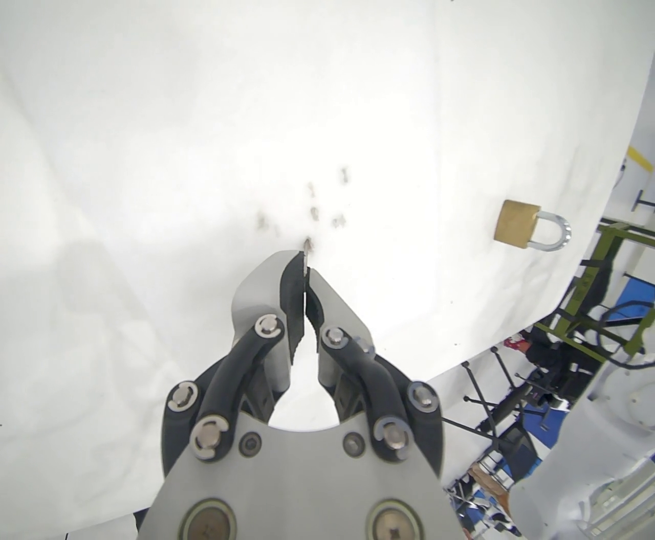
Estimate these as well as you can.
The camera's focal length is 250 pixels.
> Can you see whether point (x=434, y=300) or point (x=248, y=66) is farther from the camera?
Point (x=434, y=300).
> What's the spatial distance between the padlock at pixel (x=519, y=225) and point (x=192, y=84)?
Roughly 30.2 cm.
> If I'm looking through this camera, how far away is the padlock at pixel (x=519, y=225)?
Roughly 24.1 cm.
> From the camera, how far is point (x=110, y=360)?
Roughly 13.7 cm.
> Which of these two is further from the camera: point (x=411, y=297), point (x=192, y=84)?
Point (x=411, y=297).
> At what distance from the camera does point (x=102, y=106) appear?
Roughly 9.1 cm.
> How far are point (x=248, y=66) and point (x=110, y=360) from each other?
Roughly 17.2 cm.
